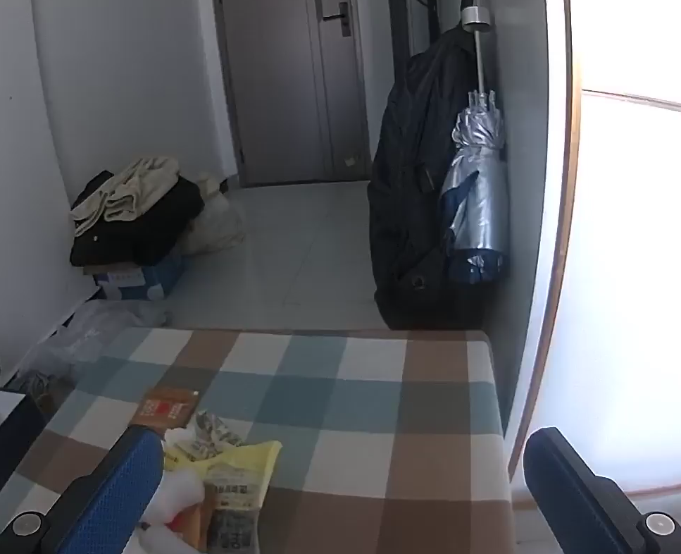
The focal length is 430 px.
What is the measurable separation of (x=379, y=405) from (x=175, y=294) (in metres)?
1.307

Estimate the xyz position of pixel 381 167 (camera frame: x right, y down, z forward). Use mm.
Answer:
(52, -142, 550)

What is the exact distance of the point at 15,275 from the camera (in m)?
1.055

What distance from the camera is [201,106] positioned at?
2.328m

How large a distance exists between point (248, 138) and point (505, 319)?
243.2 cm

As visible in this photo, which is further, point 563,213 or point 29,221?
point 29,221

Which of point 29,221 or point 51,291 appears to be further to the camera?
point 51,291

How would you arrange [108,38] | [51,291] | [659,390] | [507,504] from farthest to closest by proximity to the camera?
1. [108,38]
2. [51,291]
3. [659,390]
4. [507,504]

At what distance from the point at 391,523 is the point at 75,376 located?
3.482ft

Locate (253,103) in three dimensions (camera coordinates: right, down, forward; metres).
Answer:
(-0.530, -1.066, 2.488)

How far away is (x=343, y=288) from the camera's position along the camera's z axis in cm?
144.5

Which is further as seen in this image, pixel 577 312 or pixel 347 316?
pixel 347 316

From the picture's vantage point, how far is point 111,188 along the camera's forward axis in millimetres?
1285

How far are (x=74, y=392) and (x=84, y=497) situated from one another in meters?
0.434

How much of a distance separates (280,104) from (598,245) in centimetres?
242.5

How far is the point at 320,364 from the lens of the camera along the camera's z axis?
0.430 meters

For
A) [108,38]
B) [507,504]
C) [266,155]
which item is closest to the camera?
[507,504]

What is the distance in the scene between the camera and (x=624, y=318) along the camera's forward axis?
37.8 cm

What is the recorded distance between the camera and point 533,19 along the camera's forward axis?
0.296 meters

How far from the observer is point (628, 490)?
0.507 m

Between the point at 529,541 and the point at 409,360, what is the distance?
18.90 inches

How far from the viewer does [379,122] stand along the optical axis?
7.974 feet

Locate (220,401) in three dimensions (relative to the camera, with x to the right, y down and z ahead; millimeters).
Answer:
(-116, 119, 395)
